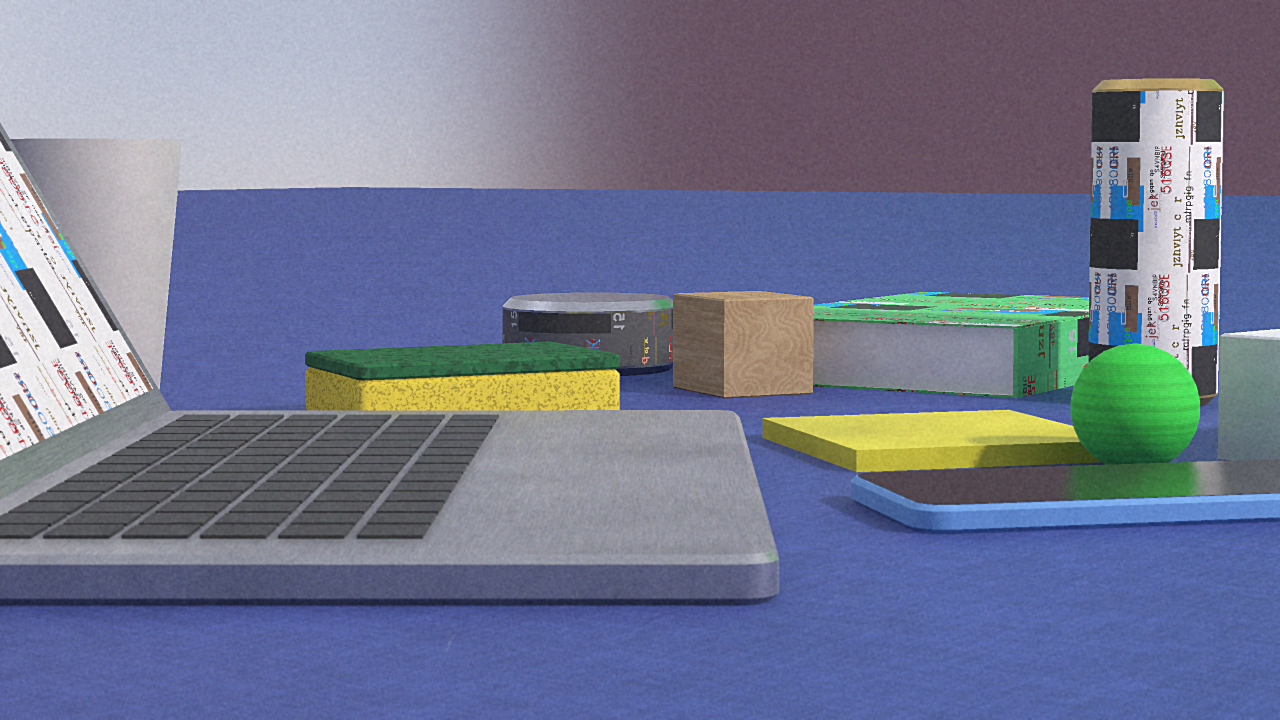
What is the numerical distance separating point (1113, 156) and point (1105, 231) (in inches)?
1.22

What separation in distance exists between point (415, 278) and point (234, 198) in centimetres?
355.6

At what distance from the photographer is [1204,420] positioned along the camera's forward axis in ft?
3.03

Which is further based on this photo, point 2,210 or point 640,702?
point 2,210

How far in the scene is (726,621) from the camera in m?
0.53

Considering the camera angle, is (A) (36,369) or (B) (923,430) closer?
(A) (36,369)

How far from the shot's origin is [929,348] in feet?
3.38

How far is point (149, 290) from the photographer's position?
37.15 inches

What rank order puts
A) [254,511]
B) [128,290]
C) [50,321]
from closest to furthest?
1. [254,511]
2. [50,321]
3. [128,290]

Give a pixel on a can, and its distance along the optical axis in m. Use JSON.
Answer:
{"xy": [1157, 220], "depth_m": 0.956}

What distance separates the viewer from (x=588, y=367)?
3.034 ft

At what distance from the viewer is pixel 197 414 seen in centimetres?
84.4

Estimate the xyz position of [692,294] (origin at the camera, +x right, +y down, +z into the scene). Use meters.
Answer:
(0.023, -0.029, 1.041)

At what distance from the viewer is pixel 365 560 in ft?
1.80

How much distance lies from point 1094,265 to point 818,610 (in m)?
0.47

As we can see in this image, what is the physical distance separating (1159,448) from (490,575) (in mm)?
294

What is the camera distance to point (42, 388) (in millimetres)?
725

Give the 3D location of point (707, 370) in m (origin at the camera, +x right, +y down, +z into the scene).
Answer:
(0.029, 0.005, 1.021)
